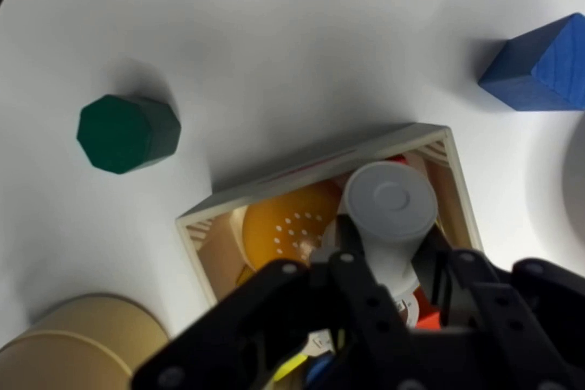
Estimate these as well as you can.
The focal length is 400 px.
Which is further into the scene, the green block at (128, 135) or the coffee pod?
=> green block
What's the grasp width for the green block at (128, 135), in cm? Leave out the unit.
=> 3.7
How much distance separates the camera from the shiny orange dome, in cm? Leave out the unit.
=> 21.9
